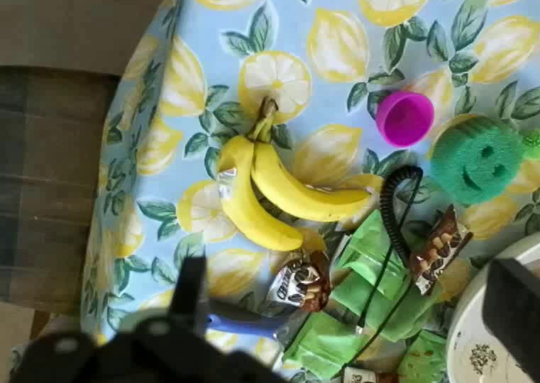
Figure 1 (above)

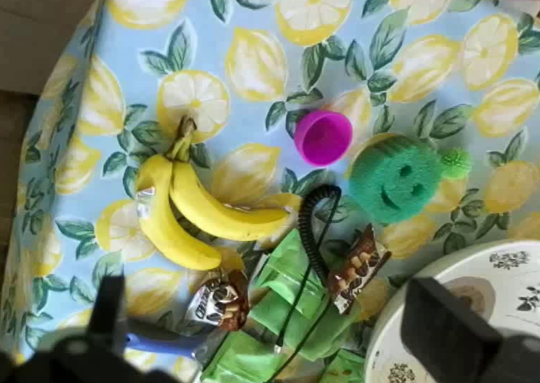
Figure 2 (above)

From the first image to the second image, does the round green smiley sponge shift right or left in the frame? Left
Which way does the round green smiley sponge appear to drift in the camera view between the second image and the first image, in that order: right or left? Right
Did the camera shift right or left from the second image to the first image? Left
